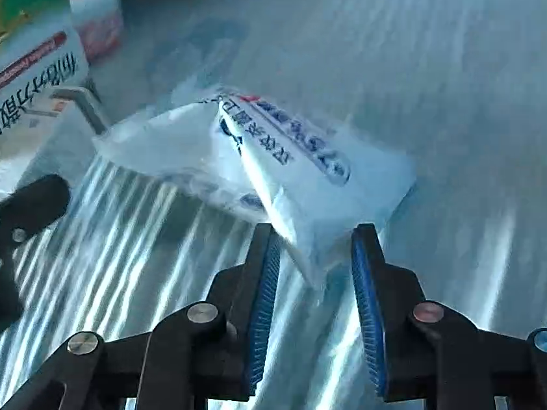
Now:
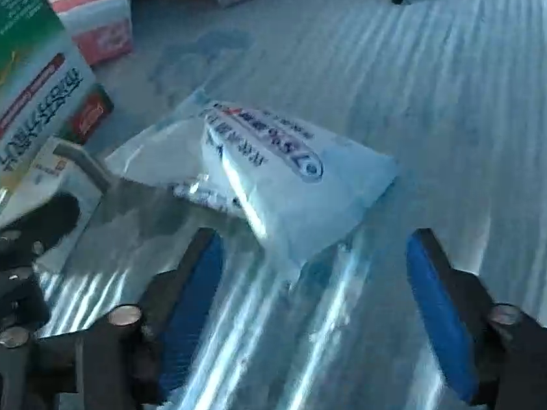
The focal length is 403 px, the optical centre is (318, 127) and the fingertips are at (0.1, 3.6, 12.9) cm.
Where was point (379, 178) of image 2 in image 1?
[401, 181]
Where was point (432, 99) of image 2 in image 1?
[446, 92]
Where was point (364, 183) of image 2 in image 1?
[387, 186]
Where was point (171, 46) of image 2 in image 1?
[164, 38]
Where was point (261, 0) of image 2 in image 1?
out of view
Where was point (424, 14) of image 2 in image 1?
out of view
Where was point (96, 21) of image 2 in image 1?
[84, 15]
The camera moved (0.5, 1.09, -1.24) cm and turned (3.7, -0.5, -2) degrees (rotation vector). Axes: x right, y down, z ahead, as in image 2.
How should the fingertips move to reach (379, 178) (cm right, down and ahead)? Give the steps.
In image 1: (401, 181)
Lens distortion: small
Corrected for the turn = (401, 181) rotated by (-3.7, 0.5, 2) degrees = (403, 211)
Shift in y = 211 − 178 = 33 px
Pixels from centre = 211 − 127 = 84 px
Depth = (focal length × move down − pixels from centre × move ahead) / shift = (403 × 1.09 − 84 × (-1.24)) / 33 = (439.27 − (-104.16)) / 33 = 543.43 / 33 = 16.5 cm
Right of the camera = (x − centre x) × depth / focal length = (379 − 318) × 16.5 / 403 = 2.5 cm
Down from the camera = (y − centre y) × depth / focal length = (178 − 127) × 16.5 / 403 = 2.1 cm
Offset = (right, down, depth) − fingertips = (2.5, 2.1, 16.5) − (0.1, 3.6, 12.9) = (2.4, -1.5, 3.6) cm
Would closing now pinch that exact spot? no
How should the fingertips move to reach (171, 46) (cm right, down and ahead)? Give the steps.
In image 1: (164, 38)
Lens distortion: large, but it has little effect on this depth
Corrected for the turn = (164, 38) rotated by (-3.7, 0.5, 2) degrees = (173, 60)
Shift in y = 60 − 46 = 14 px
Pixels from centre = 60 − 127 = -67 px
Depth = (focal length × move down − pixels from centre × move ahead) / shift = (403 × 1.09 − (-67) × (-1.24)) / 14 = (439.27 − 83.08) / 14 = 356.19 / 14 = 25.4 cm
Right of the camera ≈ -9.9 cm
Down from the camera ≈ -5.4 cm
Offset = (right, down, depth) − fingertips = (-9.9, -5.4, 25.4) − (0.1, 3.6, 12.9) = (-10.0, -9.0, 12.5) cm
Would closing now pinch that exact spot? no
